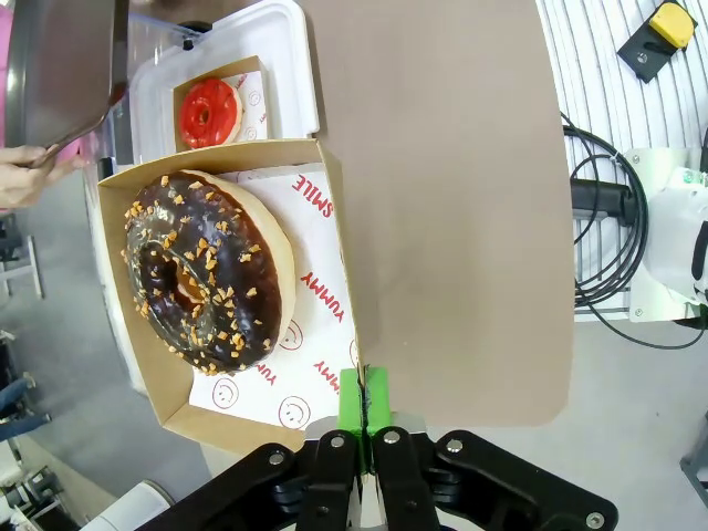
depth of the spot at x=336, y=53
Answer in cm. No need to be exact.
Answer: Maybe 41 cm.
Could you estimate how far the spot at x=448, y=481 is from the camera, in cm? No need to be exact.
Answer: Estimated at 9 cm.
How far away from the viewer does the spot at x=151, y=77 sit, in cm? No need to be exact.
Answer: I'd estimate 50 cm.
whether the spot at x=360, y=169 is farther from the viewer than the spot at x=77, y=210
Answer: No
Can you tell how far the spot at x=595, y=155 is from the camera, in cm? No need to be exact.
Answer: Depth: 44 cm.
